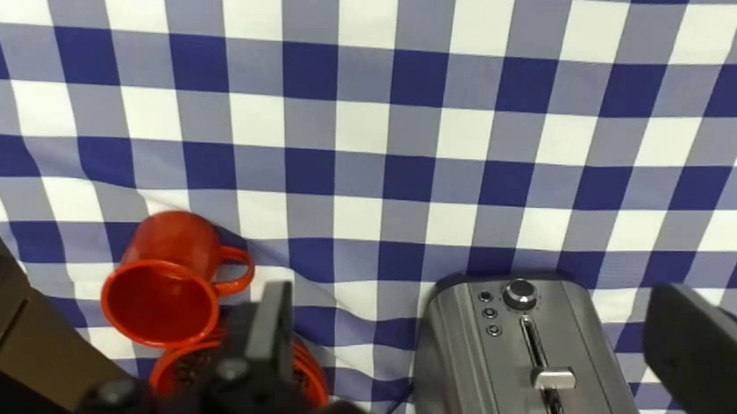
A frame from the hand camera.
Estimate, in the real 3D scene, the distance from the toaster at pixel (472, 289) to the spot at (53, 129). About 0.367m, straight-line.
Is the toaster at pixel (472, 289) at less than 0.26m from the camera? No
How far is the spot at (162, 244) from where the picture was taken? About 0.495m.
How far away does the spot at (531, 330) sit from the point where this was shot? It's roughly 0.527m from the lens.
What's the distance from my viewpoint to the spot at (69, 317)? That's 0.599m.
